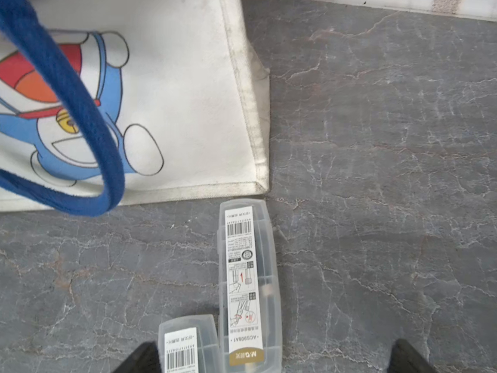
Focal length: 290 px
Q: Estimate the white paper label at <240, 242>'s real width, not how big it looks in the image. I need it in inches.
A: Approximately 1.0 in.
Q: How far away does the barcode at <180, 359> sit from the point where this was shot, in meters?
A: Roughly 0.214 m from the viewpoint.
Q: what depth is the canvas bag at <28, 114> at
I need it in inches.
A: Roughly 9.1 in from the viewpoint.
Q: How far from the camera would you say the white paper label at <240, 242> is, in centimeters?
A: Close to 24.1 cm.
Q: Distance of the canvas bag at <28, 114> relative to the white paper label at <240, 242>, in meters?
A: About 0.193 m.
